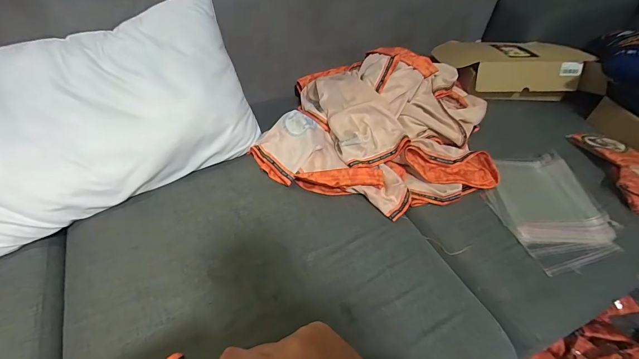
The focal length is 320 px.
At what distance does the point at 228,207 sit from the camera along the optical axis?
21.35 inches

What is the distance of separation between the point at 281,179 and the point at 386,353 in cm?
32.9

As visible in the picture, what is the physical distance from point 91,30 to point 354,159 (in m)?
0.519

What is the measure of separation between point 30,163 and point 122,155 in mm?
117

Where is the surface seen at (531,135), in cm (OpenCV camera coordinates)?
(55.0, -11.3, 81.9)

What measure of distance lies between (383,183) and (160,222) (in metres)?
0.392

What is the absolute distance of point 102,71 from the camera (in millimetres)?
499

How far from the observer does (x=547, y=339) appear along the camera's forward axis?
43.7cm

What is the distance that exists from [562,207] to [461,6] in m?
0.760

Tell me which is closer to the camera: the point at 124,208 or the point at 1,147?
the point at 1,147

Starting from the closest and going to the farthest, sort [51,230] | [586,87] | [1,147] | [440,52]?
[1,147] < [51,230] < [586,87] < [440,52]

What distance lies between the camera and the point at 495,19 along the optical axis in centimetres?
101.0

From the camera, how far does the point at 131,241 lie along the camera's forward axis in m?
0.488

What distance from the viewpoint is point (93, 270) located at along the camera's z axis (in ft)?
1.517

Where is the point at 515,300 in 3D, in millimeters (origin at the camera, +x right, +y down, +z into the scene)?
(290, 178, 467)

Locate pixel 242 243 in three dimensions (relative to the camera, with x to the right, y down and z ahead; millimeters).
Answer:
(-121, 101, 500)

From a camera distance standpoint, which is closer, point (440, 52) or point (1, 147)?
point (1, 147)

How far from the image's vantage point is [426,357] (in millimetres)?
402

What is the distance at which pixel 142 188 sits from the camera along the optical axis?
54.7 cm

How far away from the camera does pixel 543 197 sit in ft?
2.101

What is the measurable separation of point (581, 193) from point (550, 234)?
0.138 metres

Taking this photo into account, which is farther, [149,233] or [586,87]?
[586,87]

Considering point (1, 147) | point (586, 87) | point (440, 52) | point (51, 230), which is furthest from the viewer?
point (440, 52)
